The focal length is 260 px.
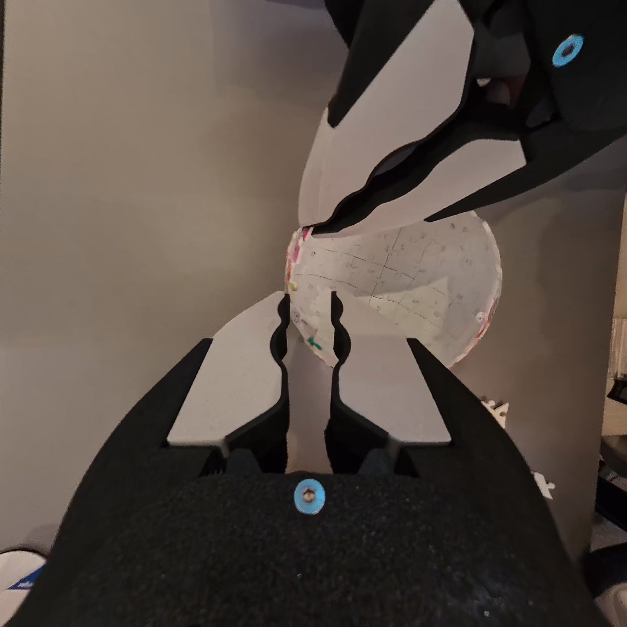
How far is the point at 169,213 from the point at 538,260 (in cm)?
35.5

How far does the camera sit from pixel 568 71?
70 mm

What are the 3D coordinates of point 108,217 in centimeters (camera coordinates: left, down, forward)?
(16.5, -7.7, 21.2)

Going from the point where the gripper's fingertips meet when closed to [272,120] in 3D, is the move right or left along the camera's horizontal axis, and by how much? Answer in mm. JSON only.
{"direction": "left", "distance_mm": 34}

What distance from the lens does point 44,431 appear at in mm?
211

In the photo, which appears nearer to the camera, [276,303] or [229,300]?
[276,303]

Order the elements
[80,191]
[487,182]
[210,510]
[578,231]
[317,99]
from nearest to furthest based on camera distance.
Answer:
[210,510] → [487,182] → [80,191] → [317,99] → [578,231]

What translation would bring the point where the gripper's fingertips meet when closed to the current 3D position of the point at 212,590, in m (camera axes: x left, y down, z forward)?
(0.014, 0.050, -0.104)

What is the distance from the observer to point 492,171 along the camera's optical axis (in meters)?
0.10

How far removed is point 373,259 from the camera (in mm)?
195

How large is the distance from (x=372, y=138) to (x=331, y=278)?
0.10 metres

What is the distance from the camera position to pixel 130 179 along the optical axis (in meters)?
0.21

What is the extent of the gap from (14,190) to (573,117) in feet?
1.09

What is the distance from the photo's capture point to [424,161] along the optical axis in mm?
101

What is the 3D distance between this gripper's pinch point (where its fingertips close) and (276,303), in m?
0.03

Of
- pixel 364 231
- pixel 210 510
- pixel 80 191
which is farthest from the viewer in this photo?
pixel 80 191

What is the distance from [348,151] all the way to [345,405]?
0.286 ft

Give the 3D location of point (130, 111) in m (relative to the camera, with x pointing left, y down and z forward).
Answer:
(0.147, -0.163, 0.212)

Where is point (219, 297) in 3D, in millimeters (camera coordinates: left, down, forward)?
(81, -14, 227)

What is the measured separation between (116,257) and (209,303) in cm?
8.1

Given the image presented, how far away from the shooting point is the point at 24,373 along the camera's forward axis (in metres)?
0.21

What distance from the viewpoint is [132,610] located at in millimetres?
37

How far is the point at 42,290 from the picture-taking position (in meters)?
0.21

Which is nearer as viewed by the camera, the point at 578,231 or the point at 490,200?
the point at 490,200

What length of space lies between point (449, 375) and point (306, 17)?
0.32 metres

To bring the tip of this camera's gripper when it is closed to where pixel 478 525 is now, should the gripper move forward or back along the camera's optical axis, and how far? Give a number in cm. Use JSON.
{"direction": "back", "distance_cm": 9.8}

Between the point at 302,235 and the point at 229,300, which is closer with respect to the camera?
the point at 302,235
